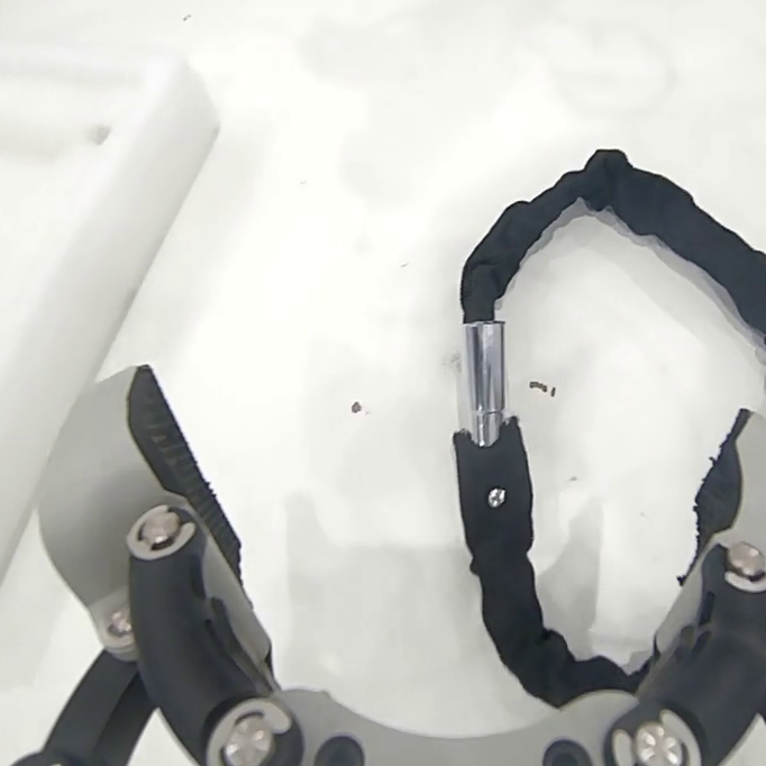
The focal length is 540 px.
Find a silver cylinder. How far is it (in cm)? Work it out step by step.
Pixel: (485, 382)
Endpoints: (482, 322), (486, 445)
Size in the image = sqrt((486 - 482)^2 + (445 - 322)^2) = 123 px
Physical size: about 4.7 cm
Distance = focal length * physical size / size in the image = 540 * 4.7 / 123 = 20.6 cm
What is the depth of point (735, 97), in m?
0.305
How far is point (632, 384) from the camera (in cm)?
24.1
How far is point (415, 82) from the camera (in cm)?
31.3
